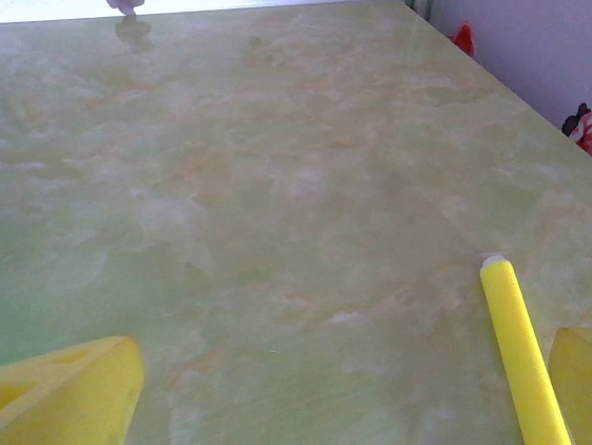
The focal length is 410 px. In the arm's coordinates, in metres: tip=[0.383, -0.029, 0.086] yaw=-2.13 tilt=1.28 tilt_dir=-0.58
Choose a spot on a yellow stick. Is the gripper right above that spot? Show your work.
Yellow stick: at (538, 412)
Where the gripper would land: below the image
Offset right in the image ≈ 0.075 m
Offset up in the image ≈ 0.013 m
Image right, in the arm's axes = (cos(yaw), sin(yaw)) = (cos(-2.13), sin(-2.13)) = (-0.531, -0.848)
Image up, in the arm's axes = (-sin(yaw), cos(yaw)) = (0.848, -0.531)
Move = offset right × image right + offset up × image up = 0.075 × (-0.531, -0.848) + 0.013 × (0.848, -0.531) = (-0.029, -0.071) m
Target = tip + move = (0.383, -0.029) + (-0.029, -0.071) = (0.354, -0.100) m
Length of the move = √((-0.029)² + (-0.071)²) = 0.077 m
Lined up (within 0.02 m)? 0.077 ≥ 0.02, so no
